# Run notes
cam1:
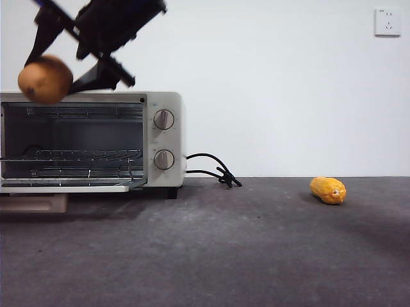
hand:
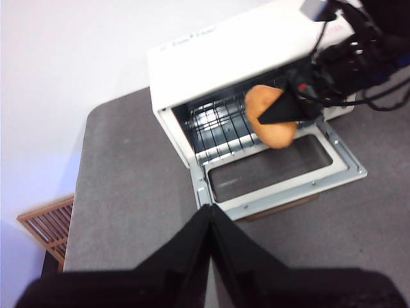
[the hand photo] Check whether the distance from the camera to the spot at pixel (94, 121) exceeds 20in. Yes.
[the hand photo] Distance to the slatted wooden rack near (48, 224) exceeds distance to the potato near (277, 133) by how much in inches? 30.9
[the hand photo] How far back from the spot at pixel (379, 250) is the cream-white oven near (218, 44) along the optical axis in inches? 4.4
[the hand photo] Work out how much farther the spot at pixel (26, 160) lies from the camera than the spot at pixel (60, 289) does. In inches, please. 38.3
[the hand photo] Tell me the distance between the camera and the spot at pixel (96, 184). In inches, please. 28.2
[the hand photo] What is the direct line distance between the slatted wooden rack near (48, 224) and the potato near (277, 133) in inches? 46.3
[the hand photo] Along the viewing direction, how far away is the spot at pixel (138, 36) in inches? 31.9
